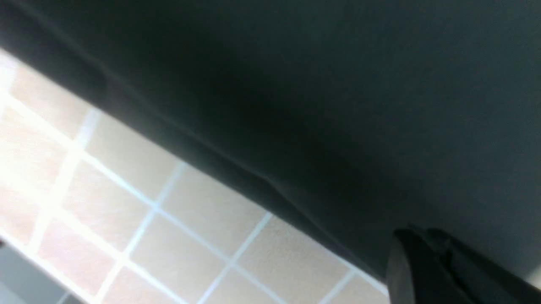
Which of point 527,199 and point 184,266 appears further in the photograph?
point 184,266

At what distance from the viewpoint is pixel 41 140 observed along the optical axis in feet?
0.655

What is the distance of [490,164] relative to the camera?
147 mm

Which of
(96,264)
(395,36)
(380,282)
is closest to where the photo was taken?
(395,36)

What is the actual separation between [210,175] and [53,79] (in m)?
0.093

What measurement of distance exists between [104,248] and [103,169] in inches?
1.81

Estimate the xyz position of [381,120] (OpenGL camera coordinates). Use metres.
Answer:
(0.043, 0.015, -0.152)

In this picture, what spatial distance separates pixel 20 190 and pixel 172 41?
129mm

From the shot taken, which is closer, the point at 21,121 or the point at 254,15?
the point at 254,15

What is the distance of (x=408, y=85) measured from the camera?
145 mm

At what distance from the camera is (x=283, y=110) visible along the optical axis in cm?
16.2

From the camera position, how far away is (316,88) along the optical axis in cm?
15.5

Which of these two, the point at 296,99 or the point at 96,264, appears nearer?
the point at 296,99

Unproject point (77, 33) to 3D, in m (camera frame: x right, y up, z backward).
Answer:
(-0.089, 0.056, -0.173)

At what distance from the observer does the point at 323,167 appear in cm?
16.5

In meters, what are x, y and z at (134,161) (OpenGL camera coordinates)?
(-0.070, -0.002, -0.191)

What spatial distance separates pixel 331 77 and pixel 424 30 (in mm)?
38

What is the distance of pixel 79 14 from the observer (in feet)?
0.557

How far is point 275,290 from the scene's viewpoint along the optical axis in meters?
0.192

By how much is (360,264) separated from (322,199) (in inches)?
1.45

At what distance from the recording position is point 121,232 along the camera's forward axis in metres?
0.203

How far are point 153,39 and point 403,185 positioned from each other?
0.125 m

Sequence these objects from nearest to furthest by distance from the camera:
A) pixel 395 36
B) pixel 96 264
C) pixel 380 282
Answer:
pixel 395 36
pixel 380 282
pixel 96 264
